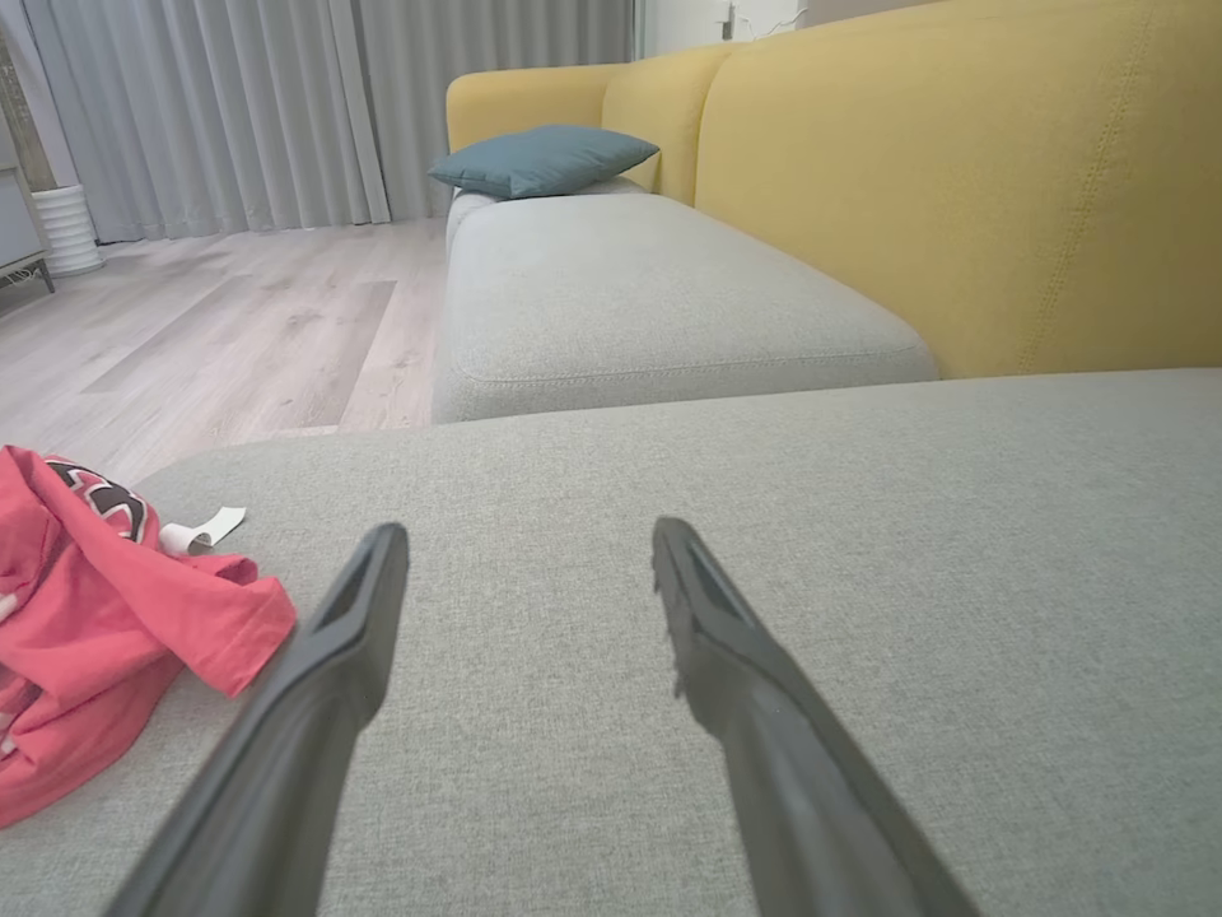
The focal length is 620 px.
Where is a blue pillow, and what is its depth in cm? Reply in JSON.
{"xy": [539, 161], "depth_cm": 160.0}
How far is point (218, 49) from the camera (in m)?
3.08
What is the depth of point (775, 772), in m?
0.06
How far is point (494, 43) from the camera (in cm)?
320.3
